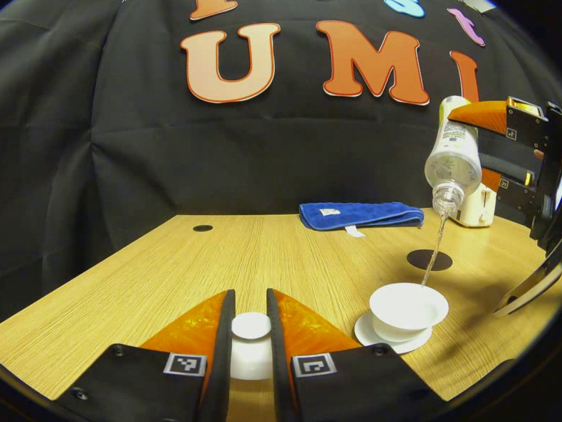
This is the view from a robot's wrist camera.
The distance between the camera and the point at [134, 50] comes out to 44.1 cm.
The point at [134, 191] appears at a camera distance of 61.1 cm.
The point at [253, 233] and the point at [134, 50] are 76.3 cm apart.
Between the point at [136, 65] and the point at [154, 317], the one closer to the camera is the point at [154, 317].
